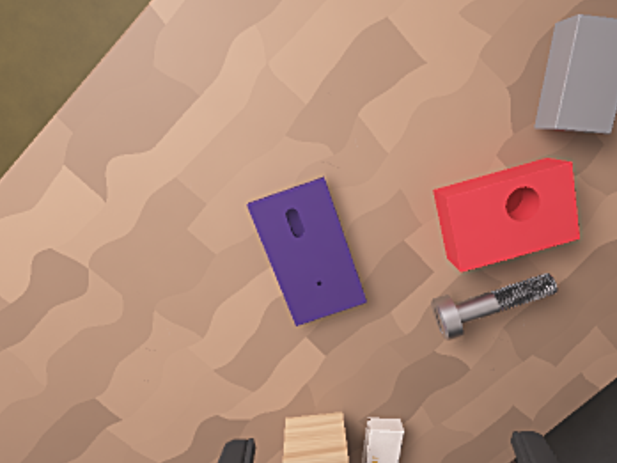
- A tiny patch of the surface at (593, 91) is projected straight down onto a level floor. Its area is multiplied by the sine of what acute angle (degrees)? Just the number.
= 90
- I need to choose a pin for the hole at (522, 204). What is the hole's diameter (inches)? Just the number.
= 1.1
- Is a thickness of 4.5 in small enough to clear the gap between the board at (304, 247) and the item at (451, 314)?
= No
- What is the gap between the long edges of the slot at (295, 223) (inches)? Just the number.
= 0.4
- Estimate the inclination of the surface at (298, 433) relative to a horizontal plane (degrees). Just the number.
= 90
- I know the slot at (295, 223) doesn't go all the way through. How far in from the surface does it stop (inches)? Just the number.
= 0.3
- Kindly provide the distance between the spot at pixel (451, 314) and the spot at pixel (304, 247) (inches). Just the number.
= 5.2
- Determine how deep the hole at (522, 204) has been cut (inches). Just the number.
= 1.1
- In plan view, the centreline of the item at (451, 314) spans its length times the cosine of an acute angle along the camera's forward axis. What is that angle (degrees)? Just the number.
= 73
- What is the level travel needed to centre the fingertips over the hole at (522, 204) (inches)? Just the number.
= 5.8
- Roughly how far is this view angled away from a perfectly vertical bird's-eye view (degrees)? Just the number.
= 14
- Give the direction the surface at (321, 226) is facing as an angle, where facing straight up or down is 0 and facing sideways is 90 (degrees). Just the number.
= 0
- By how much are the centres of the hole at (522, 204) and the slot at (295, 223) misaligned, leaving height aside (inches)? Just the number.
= 6.9
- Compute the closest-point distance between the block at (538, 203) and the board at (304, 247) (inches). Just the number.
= 3.1
